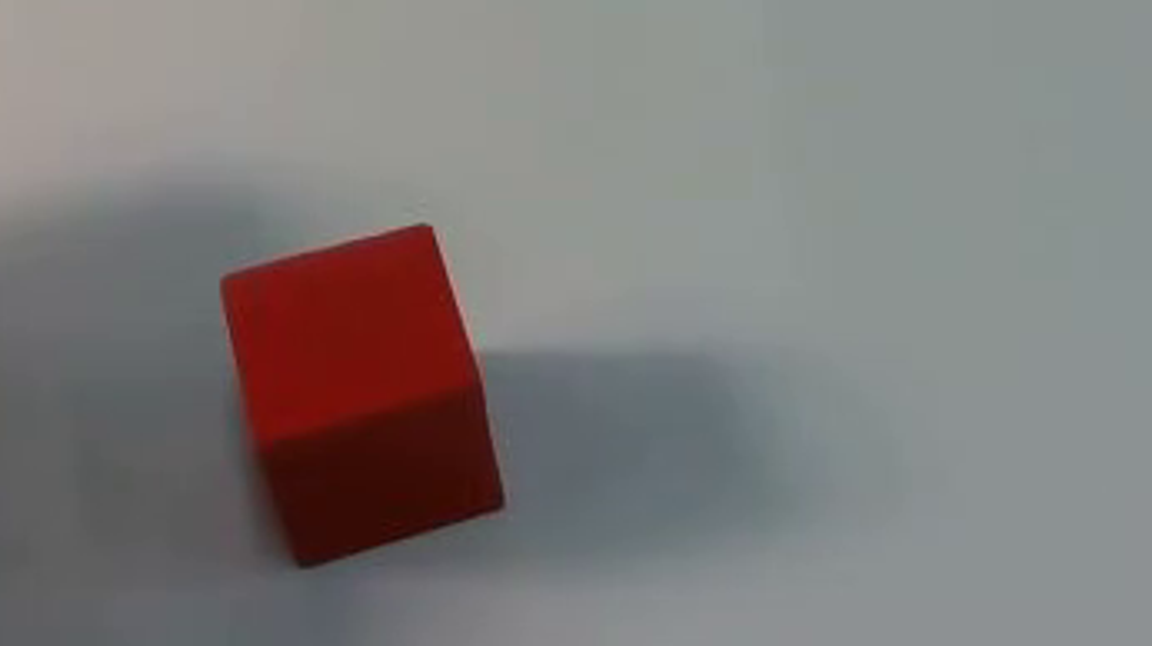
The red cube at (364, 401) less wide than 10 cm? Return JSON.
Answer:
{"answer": true}
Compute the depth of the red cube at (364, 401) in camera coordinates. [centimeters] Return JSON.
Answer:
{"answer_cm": 43.1}
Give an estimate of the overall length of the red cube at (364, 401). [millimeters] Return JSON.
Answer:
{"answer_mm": 68}
